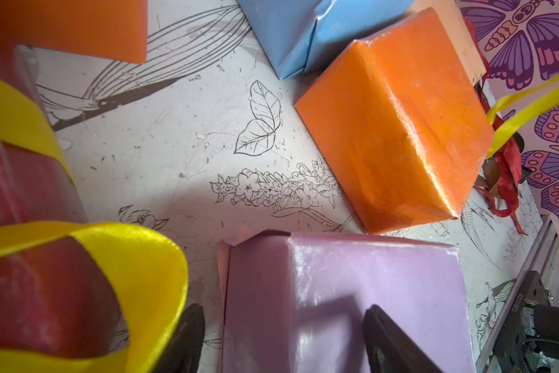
1. How far is the light blue box at column 303, row 30 displaced vertically from the end effector's aim, in the end effector frame?
Target offset 11.3 centimetres up.
2. How far is the lilac box at column 307, row 281 displaced vertically from the end effector's aim, in the end effector frame?
Target offset 2.1 centimetres up.
3. In this picture, the light blue box at column 303, row 30 is left of the gripper or right?
Going by the photo, right.
4. If the hand keeps moving straight where it points, how far until the fingertips are level with the light blue box at column 303, row 30?
Around 12.1 centimetres forward.
